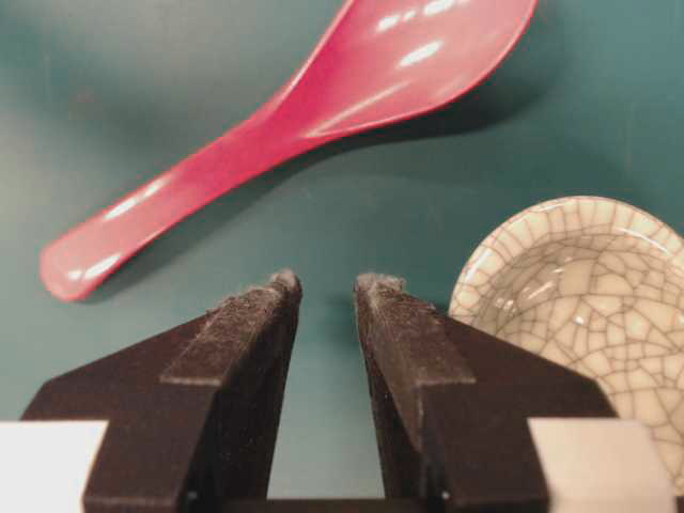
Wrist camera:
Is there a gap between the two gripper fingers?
Yes, there is.
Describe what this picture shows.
Dark gripper fingers hover over a teal surface with a glossy pink-red spoon and a cream-coloured round dish covered in a crackle pattern.
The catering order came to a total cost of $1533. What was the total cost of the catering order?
The catering order cost $1533.
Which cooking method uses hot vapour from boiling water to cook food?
Steaming
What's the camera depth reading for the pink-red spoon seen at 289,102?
17.9 centimeters.
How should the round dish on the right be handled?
Grip its rim gently and set it down softly, since it looks like it could chip or break.
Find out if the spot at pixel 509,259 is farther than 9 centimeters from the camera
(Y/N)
Y.
